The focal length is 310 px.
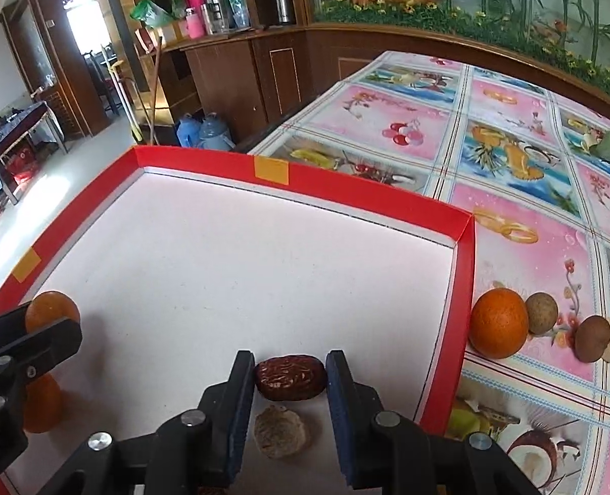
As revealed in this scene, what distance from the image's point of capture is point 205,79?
1337mm

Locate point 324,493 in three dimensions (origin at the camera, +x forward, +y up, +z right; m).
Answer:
(0.091, -0.093, 0.009)

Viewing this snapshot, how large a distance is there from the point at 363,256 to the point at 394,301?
0.031 metres

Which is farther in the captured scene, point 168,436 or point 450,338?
point 450,338

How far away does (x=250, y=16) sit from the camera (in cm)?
114.0

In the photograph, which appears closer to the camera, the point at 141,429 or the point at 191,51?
the point at 141,429

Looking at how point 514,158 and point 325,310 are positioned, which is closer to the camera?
point 325,310

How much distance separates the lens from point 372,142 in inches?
10.31

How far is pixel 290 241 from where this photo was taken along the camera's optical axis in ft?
0.575

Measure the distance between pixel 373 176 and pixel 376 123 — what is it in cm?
8.9

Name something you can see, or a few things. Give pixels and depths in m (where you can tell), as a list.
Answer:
- wrinkled dark red jujube (290,378): 0.107 m
- worktop (540,116)

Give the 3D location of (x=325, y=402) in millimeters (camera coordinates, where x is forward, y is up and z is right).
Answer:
(116, -63, 9)

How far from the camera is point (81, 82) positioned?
2315mm

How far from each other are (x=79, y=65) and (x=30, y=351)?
3668mm

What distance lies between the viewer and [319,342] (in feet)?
0.442

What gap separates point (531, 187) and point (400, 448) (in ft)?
0.824

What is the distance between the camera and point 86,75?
2329mm

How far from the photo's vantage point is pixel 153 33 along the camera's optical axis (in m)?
1.264
